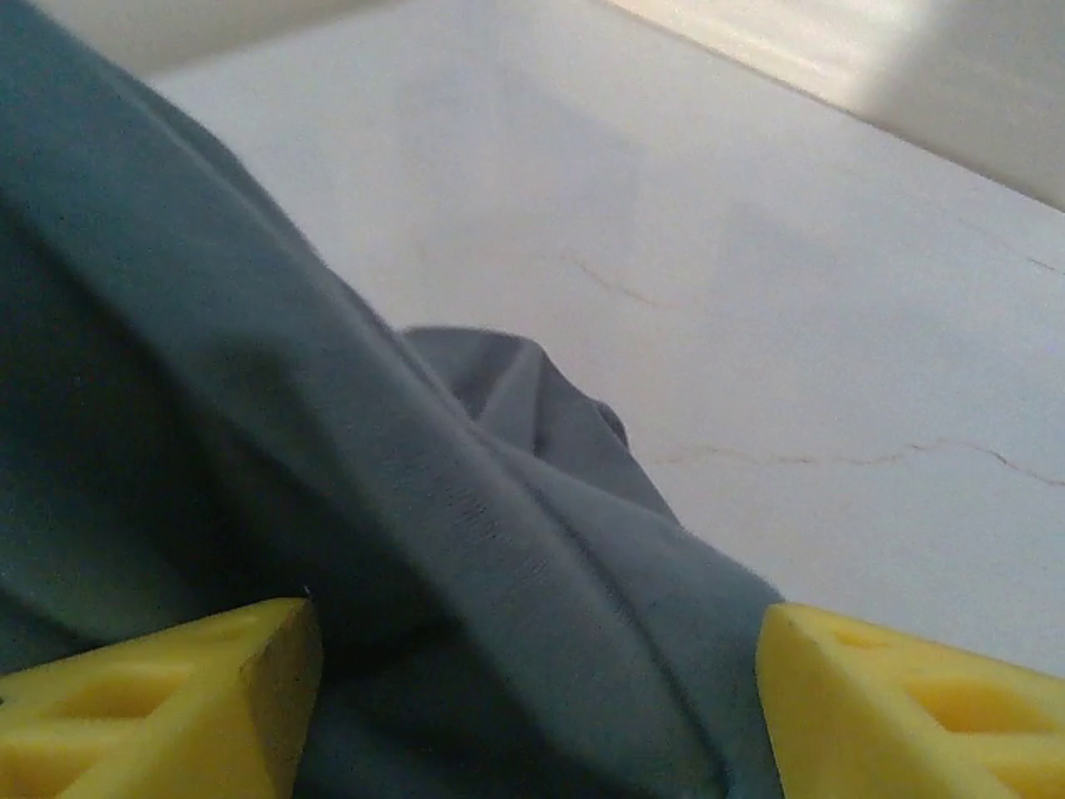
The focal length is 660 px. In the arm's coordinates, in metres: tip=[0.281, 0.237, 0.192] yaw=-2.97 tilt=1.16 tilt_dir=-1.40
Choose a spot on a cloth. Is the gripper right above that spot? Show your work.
Cloth: at (193, 332)
Going straight down, the gripper lands: below the image
Gap right in the image: about -0.039 m
Gap up in the image: about 0.017 m
Image right, in the arm's axes = (cos(yaw), sin(yaw)) = (cos(-2.97), sin(-2.97)) = (-0.985, -0.171)
Image up, in the arm's axes = (-sin(yaw), cos(yaw)) = (0.171, -0.985)
Move = gap right * image right + gap up * image up = -0.039 * (-0.985, -0.171) + 0.017 * (0.171, -0.985) = (0.041, -0.010) m
Goal = tip + move = (0.281, 0.237) + (0.041, -0.010) = (0.322, 0.227) m
Length of the move = sqrt(0.041^2 + (-0.010)^2) = 0.042 m
Lined up (within 0.02 m)? 0.042 >= 0.02, so no
